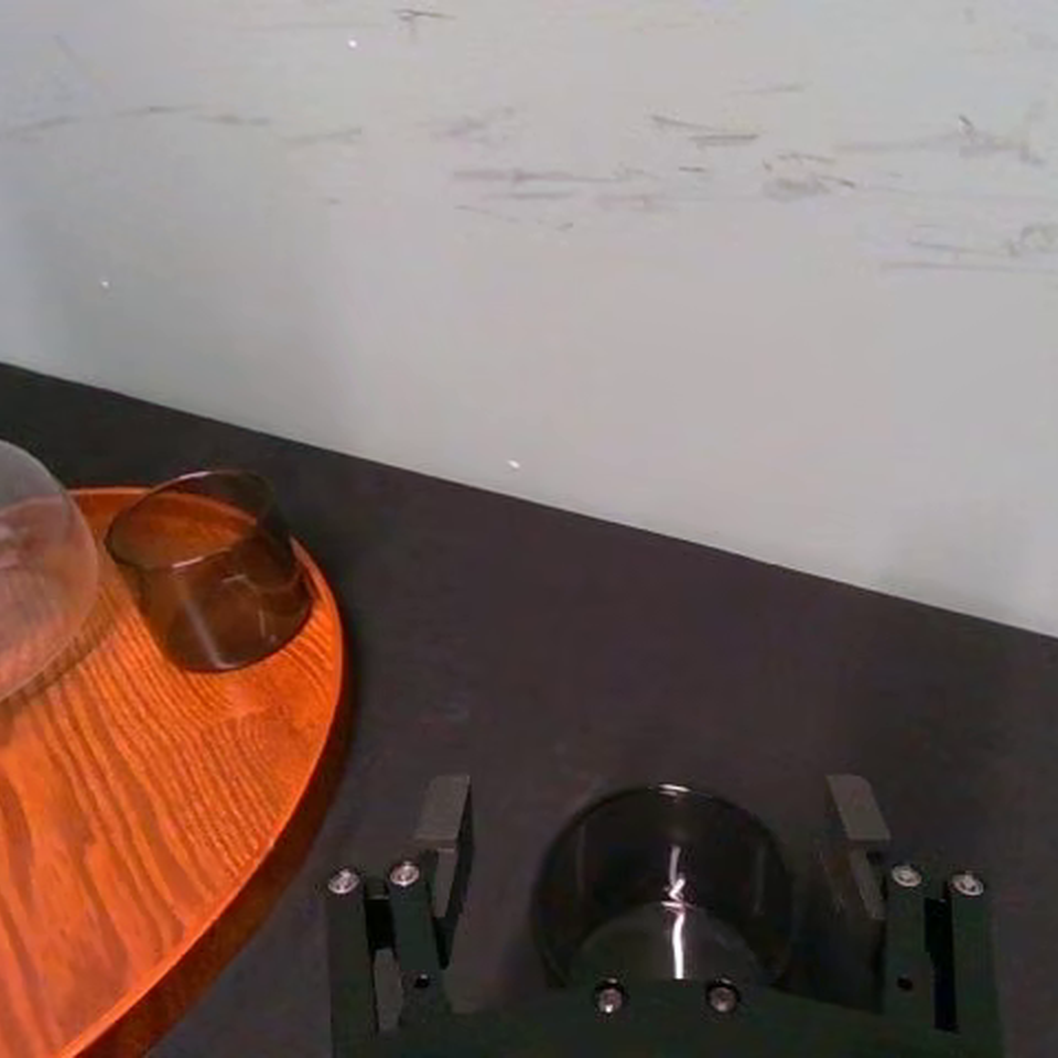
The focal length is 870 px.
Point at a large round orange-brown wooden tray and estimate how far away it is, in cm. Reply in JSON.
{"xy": [111, 825], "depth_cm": 30.1}
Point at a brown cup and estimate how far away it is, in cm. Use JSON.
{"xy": [212, 605], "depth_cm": 33.9}
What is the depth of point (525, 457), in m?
0.452
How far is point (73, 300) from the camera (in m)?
0.564
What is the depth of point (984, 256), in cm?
30.1
